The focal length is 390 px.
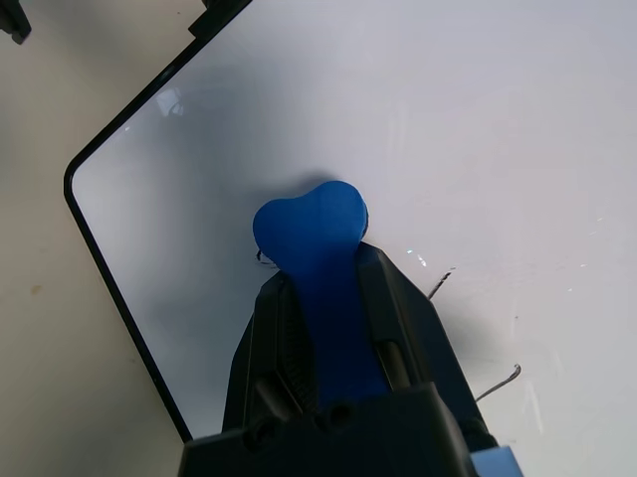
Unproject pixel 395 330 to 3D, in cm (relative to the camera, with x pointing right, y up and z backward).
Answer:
(1.8, -2.0, -8.6)

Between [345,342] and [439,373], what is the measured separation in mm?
46

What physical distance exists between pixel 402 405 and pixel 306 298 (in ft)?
0.21

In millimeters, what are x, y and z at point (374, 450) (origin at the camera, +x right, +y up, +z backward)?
(9, -32, -58)

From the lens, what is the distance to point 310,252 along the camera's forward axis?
0.406ft

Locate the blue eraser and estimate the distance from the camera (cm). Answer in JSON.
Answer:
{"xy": [314, 239], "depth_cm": 12.4}

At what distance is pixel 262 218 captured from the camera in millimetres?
127

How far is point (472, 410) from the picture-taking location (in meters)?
0.08

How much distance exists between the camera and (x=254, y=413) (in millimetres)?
85

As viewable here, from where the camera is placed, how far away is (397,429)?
5.9 cm

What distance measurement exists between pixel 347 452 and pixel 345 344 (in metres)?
0.07

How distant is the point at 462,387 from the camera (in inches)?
3.14

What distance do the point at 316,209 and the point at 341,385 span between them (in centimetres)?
5.8

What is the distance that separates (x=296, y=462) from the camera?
6.2cm

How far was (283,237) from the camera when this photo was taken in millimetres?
126
